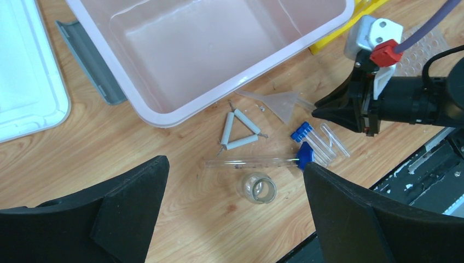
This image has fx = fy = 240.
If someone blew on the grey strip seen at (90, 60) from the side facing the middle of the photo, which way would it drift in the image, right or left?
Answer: left
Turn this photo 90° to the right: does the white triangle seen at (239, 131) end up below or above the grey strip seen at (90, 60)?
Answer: below
